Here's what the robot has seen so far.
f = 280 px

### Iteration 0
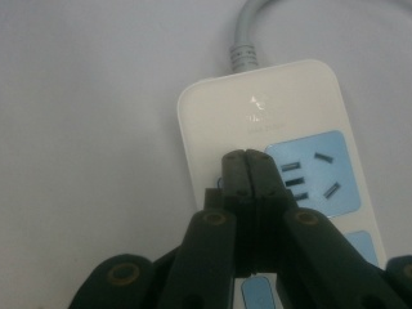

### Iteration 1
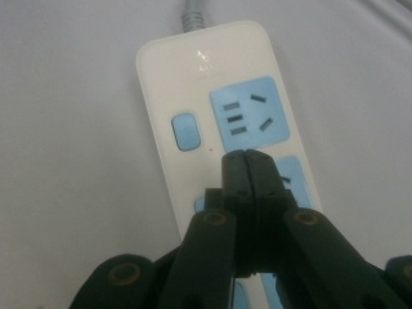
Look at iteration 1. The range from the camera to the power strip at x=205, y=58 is 14.2 centimetres.
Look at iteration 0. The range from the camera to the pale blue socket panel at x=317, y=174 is 11.2 centimetres.
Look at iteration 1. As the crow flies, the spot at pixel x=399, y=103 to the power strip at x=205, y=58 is 12.9 centimetres.
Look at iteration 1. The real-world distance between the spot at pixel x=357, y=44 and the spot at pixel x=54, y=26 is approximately 18.9 centimetres.
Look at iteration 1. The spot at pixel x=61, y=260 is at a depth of 15.8 centimetres.
